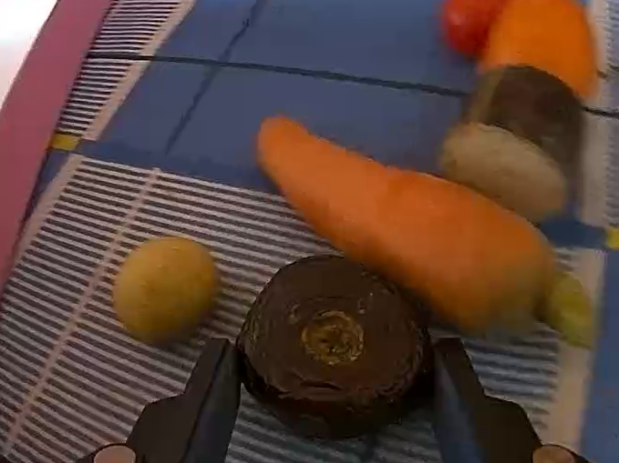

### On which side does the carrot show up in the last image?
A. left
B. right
B

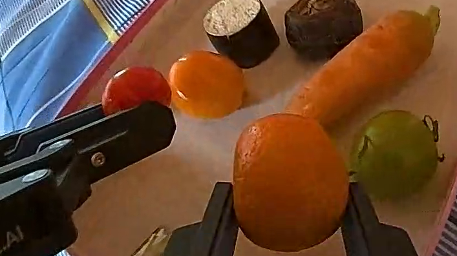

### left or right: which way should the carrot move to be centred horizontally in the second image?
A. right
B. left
B

